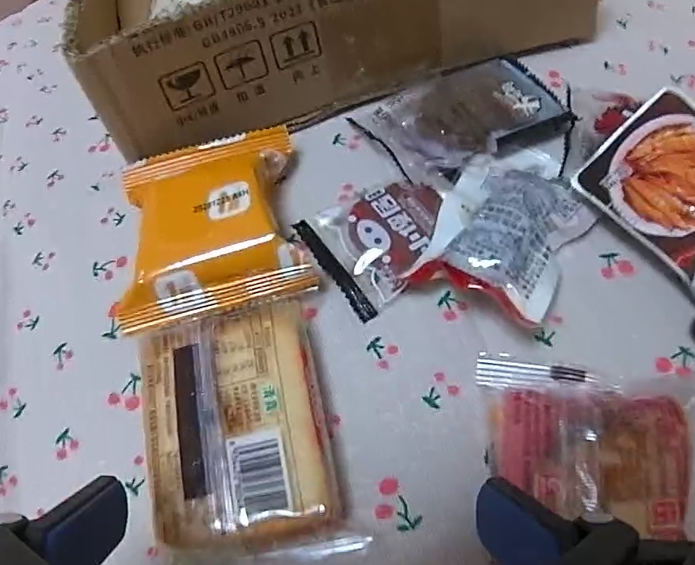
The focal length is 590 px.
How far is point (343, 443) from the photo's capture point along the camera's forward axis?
0.18 meters

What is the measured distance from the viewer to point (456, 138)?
234 mm

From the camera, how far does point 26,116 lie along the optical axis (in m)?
0.32

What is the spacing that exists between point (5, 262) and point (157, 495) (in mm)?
160

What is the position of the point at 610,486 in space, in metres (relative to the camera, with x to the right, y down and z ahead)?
(0.073, 0.054, 0.143)

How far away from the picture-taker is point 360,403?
19.2 cm

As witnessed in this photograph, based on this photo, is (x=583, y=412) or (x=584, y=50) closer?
(x=583, y=412)

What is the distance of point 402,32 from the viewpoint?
245 millimetres

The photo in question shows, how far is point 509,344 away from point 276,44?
149 millimetres

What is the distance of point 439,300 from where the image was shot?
0.686ft

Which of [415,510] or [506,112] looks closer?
[415,510]

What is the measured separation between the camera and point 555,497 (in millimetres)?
145

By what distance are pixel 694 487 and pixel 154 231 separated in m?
0.21

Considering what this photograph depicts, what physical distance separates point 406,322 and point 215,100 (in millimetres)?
123

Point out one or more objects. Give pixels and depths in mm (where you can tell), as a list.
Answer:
- red-striped pack [595,447]: 151 mm
- orange pack [207,233]: 202 mm
- clear cracker pack [242,439]
- cardboard box [389,11]: 234 mm
- dark pack [468,110]: 239 mm

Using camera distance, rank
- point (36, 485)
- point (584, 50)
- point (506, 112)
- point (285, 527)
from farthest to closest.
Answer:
1. point (584, 50)
2. point (506, 112)
3. point (36, 485)
4. point (285, 527)

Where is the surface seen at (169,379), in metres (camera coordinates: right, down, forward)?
(-0.058, 0.031, 0.184)

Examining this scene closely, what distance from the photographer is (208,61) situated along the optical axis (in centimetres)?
22.3
